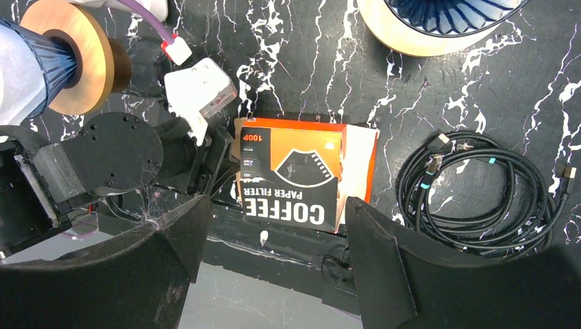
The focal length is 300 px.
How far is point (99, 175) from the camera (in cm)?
23.4
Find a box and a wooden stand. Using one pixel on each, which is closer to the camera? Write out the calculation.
Box: pixel (307, 160), depth ≈ 37.0 cm
Wooden stand: pixel (408, 41), depth ≈ 22.9 cm
Comparison: 22.9 < 37.0
Closer: wooden stand
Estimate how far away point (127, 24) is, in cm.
44.5
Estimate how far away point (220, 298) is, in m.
0.544
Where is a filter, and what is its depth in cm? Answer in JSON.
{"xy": [37, 58], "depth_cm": 25.7}
